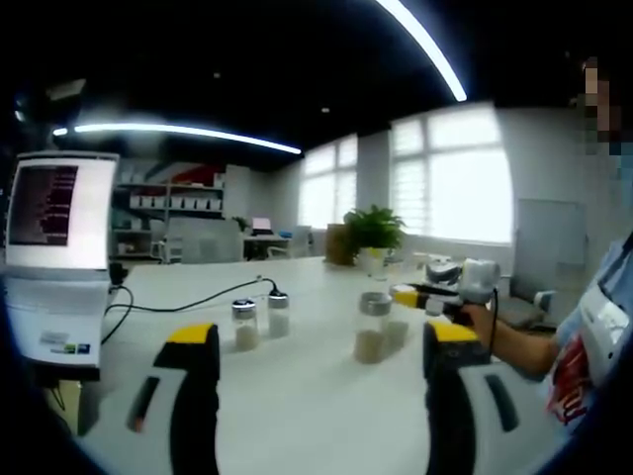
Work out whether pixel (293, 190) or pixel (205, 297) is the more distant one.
pixel (293, 190)
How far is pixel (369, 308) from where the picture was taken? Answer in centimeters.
30.8
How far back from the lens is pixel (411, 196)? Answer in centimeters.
257.3
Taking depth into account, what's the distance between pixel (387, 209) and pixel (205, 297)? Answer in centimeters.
97.9
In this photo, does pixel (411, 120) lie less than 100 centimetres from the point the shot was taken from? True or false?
False
